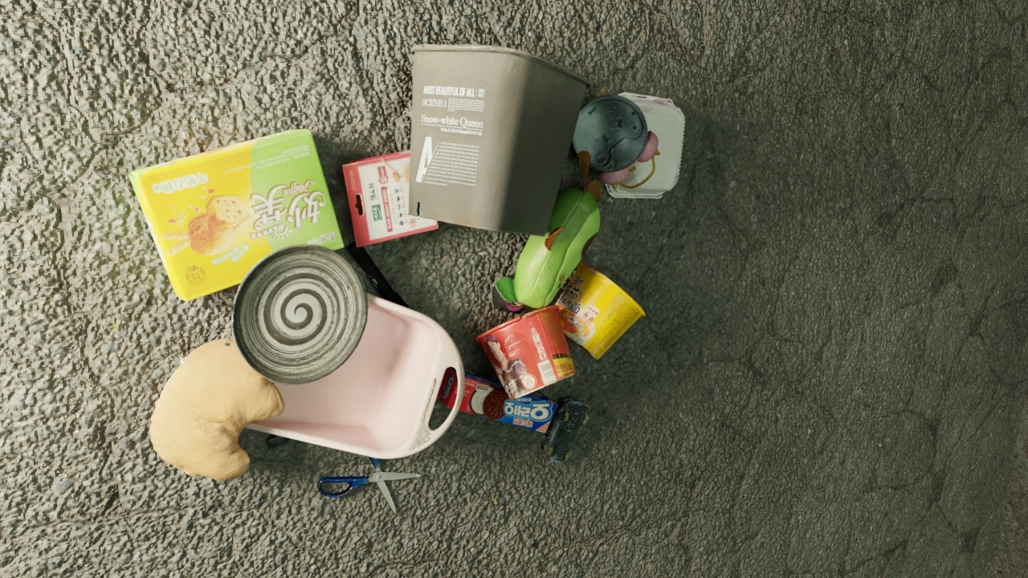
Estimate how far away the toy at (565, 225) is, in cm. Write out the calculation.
Endpoints: (597, 180), (511, 310)
True size ≈ 23.5 cm
Apparent size = √((597 − 511)² + (310 − 180)²) = 156 px
Focal length ≈ 740 px
Depth = focal length × true size / apparent size = 740 × 23.5 / 156 = 111.5 cm
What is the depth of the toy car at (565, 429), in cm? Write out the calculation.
Endpoints: (578, 400), (550, 461)
True size ≈ 11.7 cm
Apparent size = √((578 − 550)² + (461 − 400)²) = 67 px
Depth = focal length × true size / apparent size = 740 × 11.7 / 67 = 129.2 cm
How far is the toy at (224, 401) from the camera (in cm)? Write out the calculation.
Endpoints: (232, 339), (161, 458)
True size ≈ 17.5 cm
Apparent size = √((232 − 161)² + (458 − 339)²) = 139 px
Depth = focal length × true size / apparent size = 740 × 17.5 / 139 = 93.2 cm
